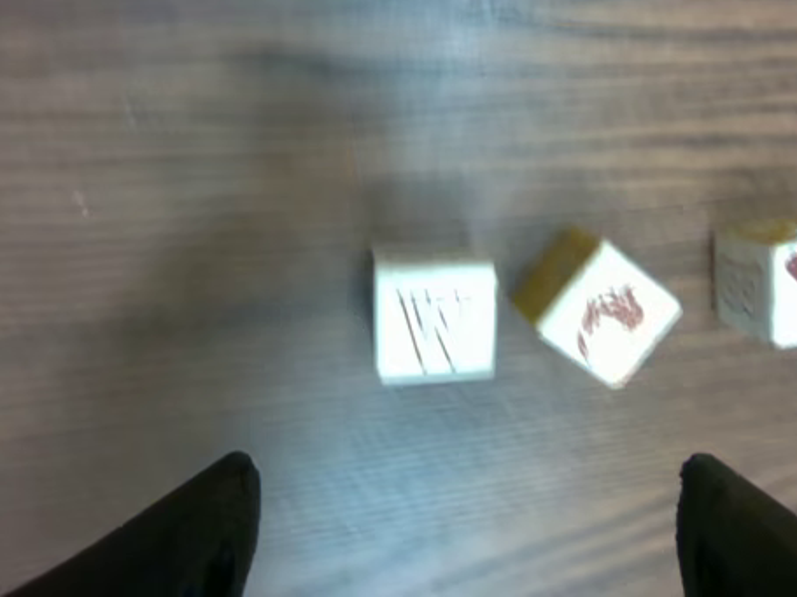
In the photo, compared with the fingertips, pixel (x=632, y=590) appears lower.
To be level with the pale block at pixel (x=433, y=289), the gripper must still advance 55 millimetres.
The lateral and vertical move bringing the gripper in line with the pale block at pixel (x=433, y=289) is 6 millimetres to the left and 9 millimetres up.
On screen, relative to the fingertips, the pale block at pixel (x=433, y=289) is higher.
